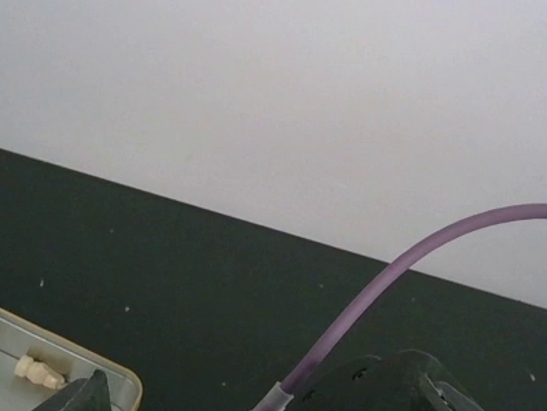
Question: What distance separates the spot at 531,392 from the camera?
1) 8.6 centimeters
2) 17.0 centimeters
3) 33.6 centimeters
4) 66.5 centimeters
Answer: 4)

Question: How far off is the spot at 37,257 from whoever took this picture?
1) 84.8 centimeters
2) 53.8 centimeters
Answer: 2)

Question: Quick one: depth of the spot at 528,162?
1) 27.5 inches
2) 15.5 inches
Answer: 1)

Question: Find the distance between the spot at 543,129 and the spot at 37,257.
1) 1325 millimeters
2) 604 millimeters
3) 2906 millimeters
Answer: 2)

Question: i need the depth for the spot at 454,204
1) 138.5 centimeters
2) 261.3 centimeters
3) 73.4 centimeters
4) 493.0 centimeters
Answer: 3)

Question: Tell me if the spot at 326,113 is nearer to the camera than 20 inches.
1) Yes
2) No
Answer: 2)

